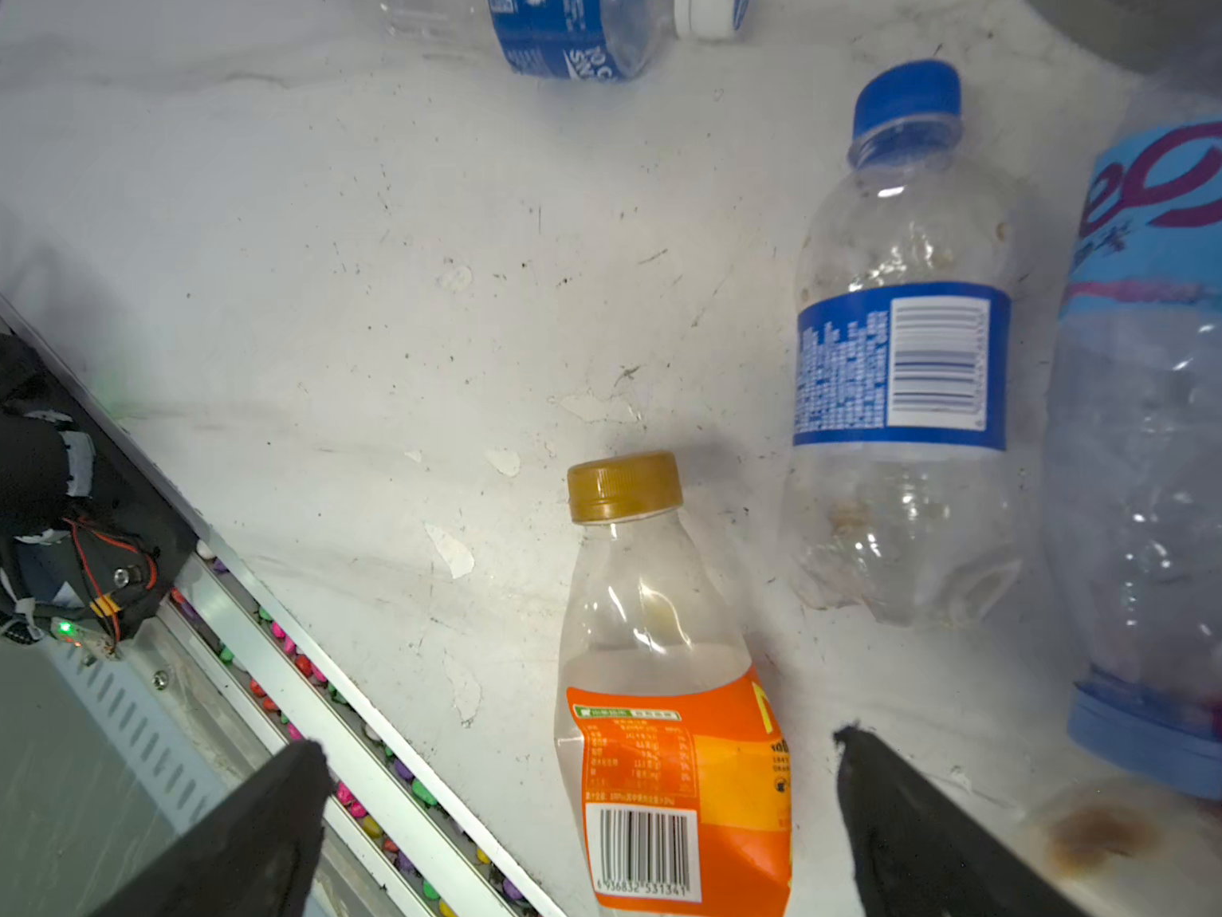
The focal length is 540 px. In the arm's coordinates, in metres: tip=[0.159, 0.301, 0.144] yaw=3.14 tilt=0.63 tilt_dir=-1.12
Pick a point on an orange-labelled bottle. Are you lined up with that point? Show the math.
Orange-labelled bottle: at (673, 740)
Where the gripper would land, going straight down: (665, 617)
Offset right in the picture ≈ 0.006 m
Offset up in the picture ≈ -0.034 m
Picture right, in the arm's axes = (cos(yaw), sin(yaw)) = (cos(3.14), sin(3.14)) = (-1.000, 0.002)
Picture up, in the arm's axes = (-sin(yaw), cos(yaw)) = (-0.002, -1.000)
Move = offset right × picture right + offset up × picture up = 0.006 × (-1.000, 0.002) + (-0.034) × (-0.002, -1.000) = (-0.006, 0.034) m
Goal = tip + move = (0.159, 0.301) + (-0.006, 0.034) = (0.153, 0.335) m
Distance to move = √((-0.006)² + 0.034²) = 0.035 m
Lined up (within 0.02 m)? 0.035 ≥ 0.02, so no
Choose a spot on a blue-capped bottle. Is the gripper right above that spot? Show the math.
Blue-capped bottle: at (904, 357)
Where the gripper would land, going straight down: (665, 617)
Offset right in the picture ≈ 0.075 m
Offset up in the picture ≈ 0.080 m
Picture right, in the arm's axes = (cos(yaw), sin(yaw)) = (cos(3.14), sin(3.14)) = (-1.000, 0.002)
Picture up, in the arm's axes = (-sin(yaw), cos(yaw)) = (-0.002, -1.000)
Move = offset right × picture right + offset up × picture up = 0.075 × (-1.000, 0.002) + 0.080 × (-0.002, -1.000) = (-0.075, -0.080) m
Goal = tip + move = (0.159, 0.301) + (-0.075, -0.080) = (0.084, 0.221) m
Distance to move = √((-0.075)² + (-0.080)²) = 0.110 m
Lined up (within 0.02 m)? 0.110 ≥ 0.02, so no
